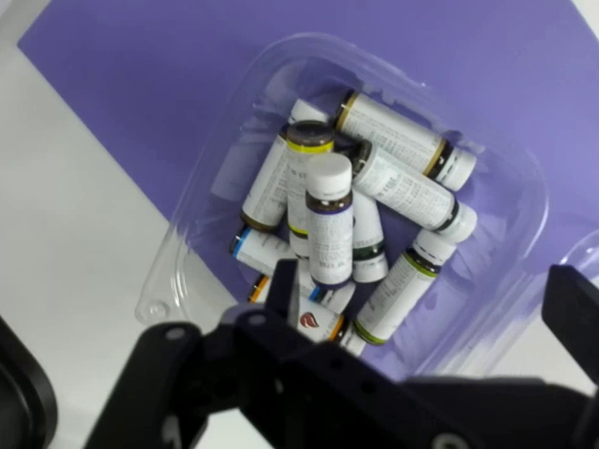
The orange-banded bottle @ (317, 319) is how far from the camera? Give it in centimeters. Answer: 28.0 cm
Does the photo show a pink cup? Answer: no
